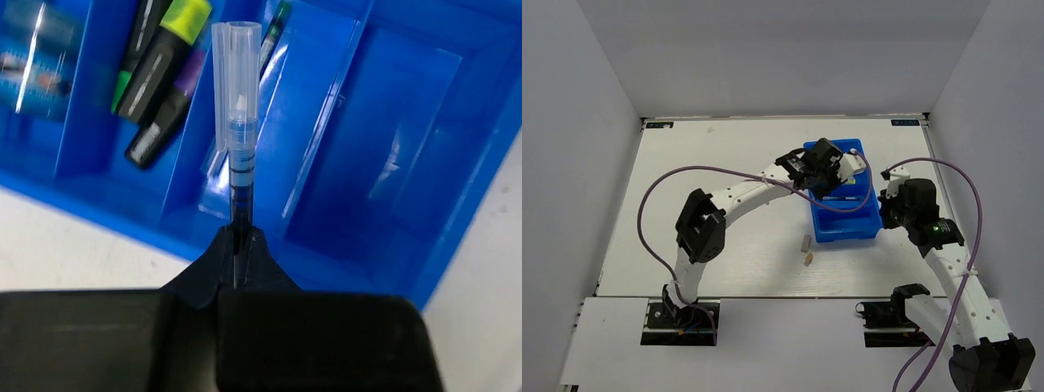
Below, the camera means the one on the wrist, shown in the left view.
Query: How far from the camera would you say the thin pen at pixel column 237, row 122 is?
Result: 11.3 cm.
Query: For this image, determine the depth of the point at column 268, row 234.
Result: 27.0 cm.
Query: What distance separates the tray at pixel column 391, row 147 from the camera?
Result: 24.8 cm.
